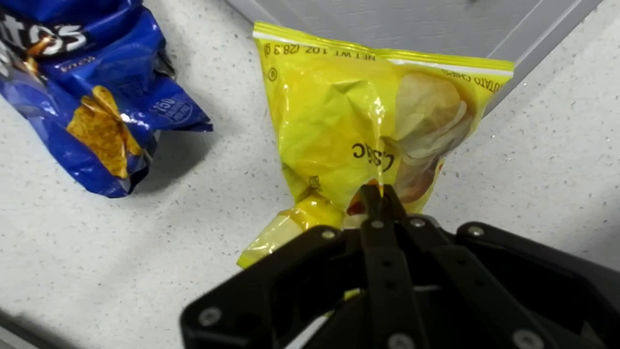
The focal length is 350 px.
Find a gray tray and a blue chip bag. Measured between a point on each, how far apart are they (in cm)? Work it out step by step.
Gray tray: at (502, 29), depth ≈ 21.5 cm
Blue chip bag: at (89, 85), depth ≈ 16.9 cm
Offset in the image plane ≈ 22.7 cm
Depth offset = 21.5 − 16.9 = 4.6 cm
Straight-line distance = √(offset in the image plane² + depth offset²) = √(22.7² + 4.6²) = 23.2 cm
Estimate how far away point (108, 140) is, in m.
0.18
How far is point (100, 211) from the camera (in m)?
0.26
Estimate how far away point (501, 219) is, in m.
0.26
